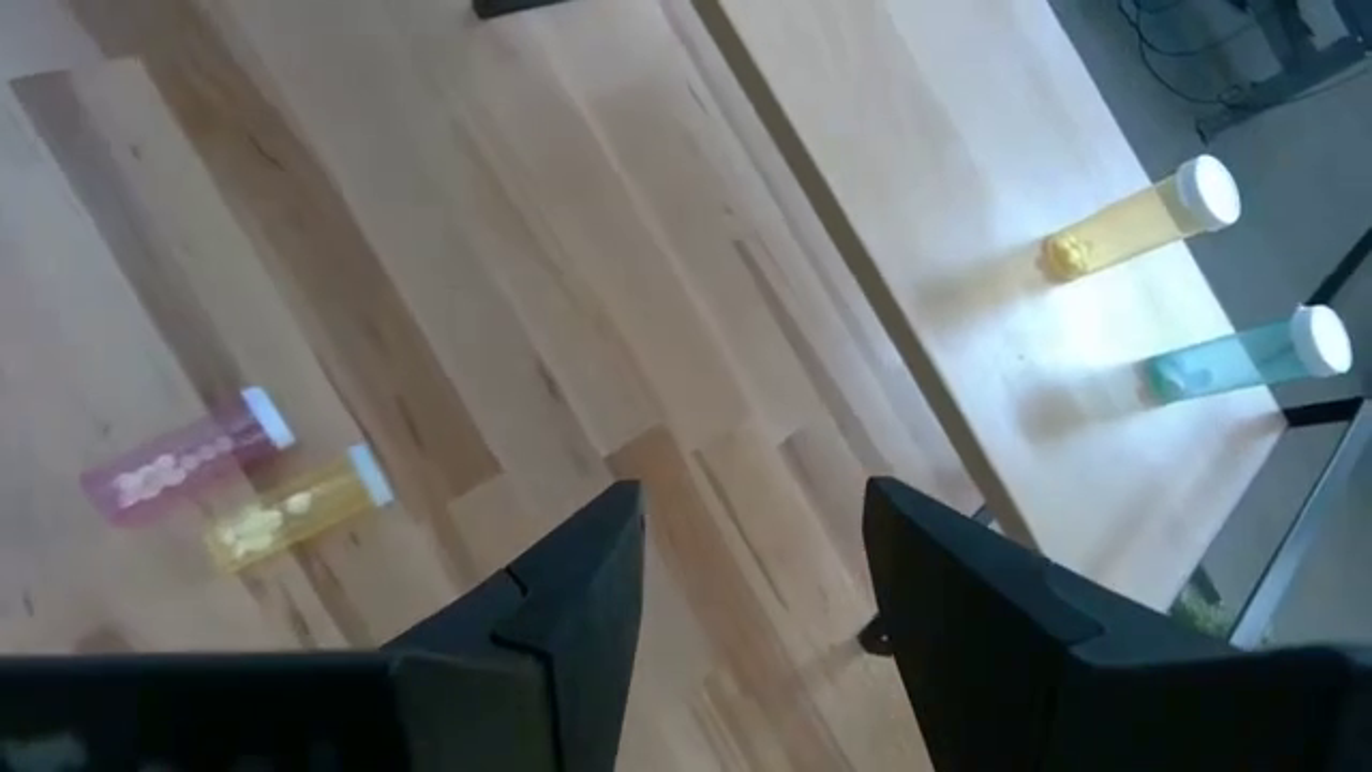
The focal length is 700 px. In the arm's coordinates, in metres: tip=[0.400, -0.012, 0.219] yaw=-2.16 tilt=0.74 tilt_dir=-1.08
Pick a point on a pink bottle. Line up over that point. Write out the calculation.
Pink bottle: at (185, 455)
Going straight down, the gripper lands at: (521, 556)
Error right in the image ≈ -0.132 m
Error up in the image ≈ 0.033 m
Image right, in the arm's axes = (cos(yaw), sin(yaw)) = (cos(-2.16), sin(-2.16)) = (-0.556, -0.831)
Image up, in the arm's axes = (-sin(yaw), cos(yaw)) = (0.831, -0.556)
Move = error right · image right + error up · image up = -0.132 · (-0.556, -0.831) + 0.033 · (0.831, -0.556) = (0.101, 0.091) m
Target = tip + move = (0.400, -0.012) + (0.101, 0.091) = (0.501, 0.079) m
Distance to move = √(0.101² + 0.091²) = 0.136 m
Already lined up (within 0.02 m)? 0.136 ≥ 0.02, so no
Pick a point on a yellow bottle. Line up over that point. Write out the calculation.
Yellow bottle: at (299, 511)
Going straight down, the gripper lands at: (521, 556)
Error right in the image ≈ -0.090 m
Error up in the image ≈ 0.014 m
Image right, in the arm's axes = (cos(yaw), sin(yaw)) = (cos(-2.16), sin(-2.16)) = (-0.556, -0.831)
Image up, in the arm's axes = (-sin(yaw), cos(yaw)) = (0.831, -0.556)
Move = error right · image right + error up · image up = -0.090 · (-0.556, -0.831) + 0.014 · (0.831, -0.556) = (0.062, 0.067) m
Target = tip + move = (0.400, -0.012) + (0.062, 0.067) = (0.462, 0.055) m
Distance to move = √(0.062² + 0.067²) = 0.091 m
Already lined up (within 0.02 m)? 0.091 ≥ 0.02, so no
